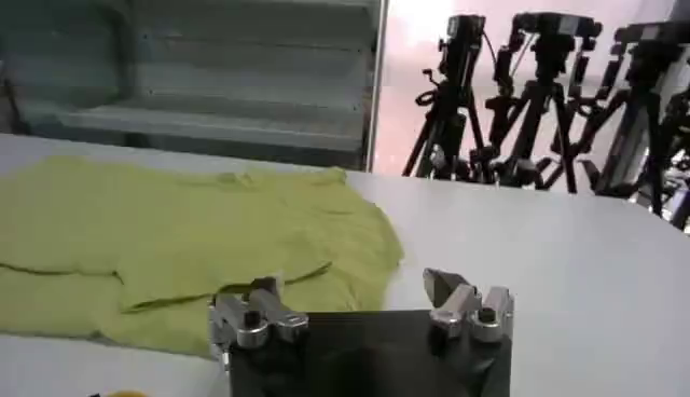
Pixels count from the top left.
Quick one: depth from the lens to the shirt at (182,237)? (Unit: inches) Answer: 13.9
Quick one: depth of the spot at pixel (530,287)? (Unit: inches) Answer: 12.5
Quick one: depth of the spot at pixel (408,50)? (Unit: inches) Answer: 48.6
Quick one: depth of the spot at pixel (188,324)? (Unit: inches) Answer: 9.8
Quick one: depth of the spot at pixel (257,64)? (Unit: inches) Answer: 50.3
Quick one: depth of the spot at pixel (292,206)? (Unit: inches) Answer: 17.1
